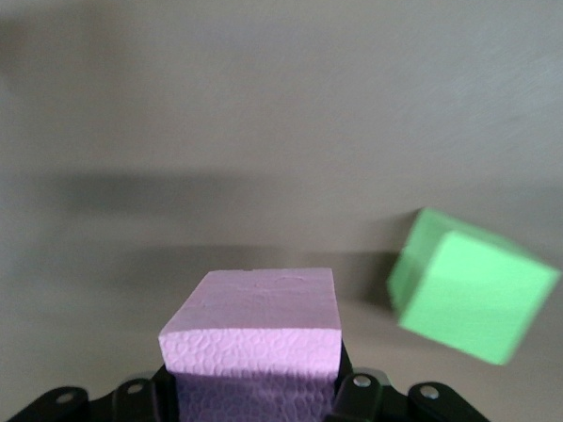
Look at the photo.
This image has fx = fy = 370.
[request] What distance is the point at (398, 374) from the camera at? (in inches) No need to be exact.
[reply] 11in
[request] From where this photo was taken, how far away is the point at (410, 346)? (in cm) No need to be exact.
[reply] 26cm
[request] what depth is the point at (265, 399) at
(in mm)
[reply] 117mm
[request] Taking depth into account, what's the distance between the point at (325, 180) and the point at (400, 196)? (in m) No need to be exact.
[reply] 0.05m
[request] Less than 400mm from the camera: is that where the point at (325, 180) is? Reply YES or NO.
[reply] YES
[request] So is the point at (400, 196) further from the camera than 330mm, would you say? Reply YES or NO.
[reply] NO
